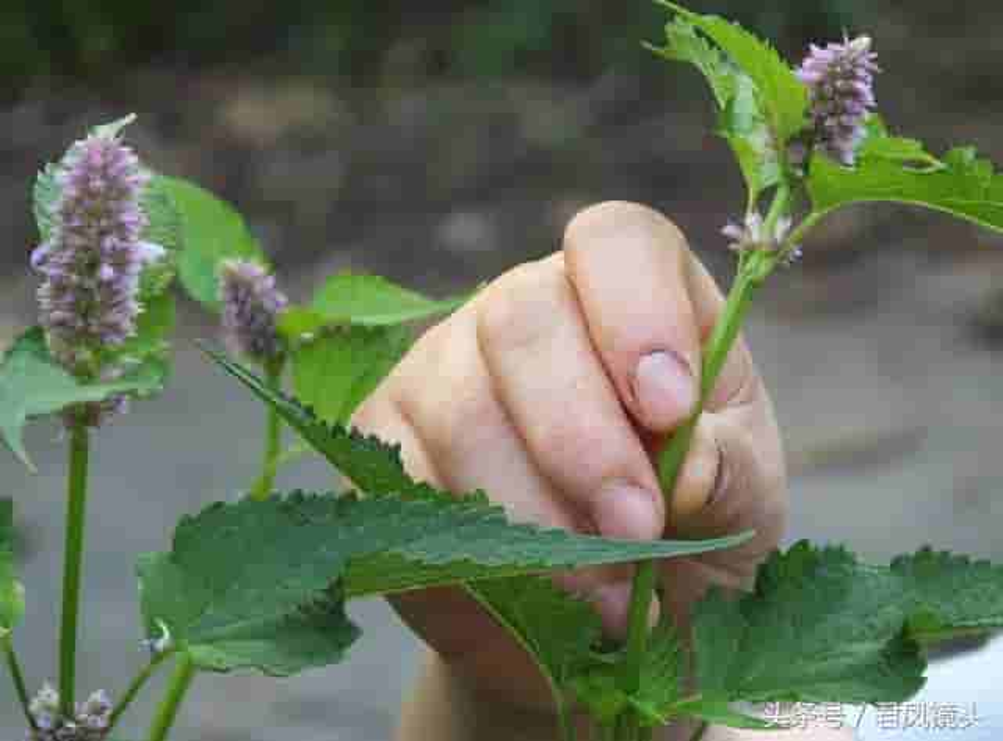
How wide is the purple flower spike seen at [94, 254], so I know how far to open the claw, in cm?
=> 2.1cm
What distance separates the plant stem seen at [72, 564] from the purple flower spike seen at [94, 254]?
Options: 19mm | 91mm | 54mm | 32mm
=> 54mm
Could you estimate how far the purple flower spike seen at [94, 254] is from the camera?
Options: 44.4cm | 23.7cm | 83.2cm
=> 44.4cm
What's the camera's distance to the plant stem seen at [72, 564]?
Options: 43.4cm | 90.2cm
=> 43.4cm
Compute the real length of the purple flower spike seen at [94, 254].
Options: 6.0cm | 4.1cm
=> 4.1cm
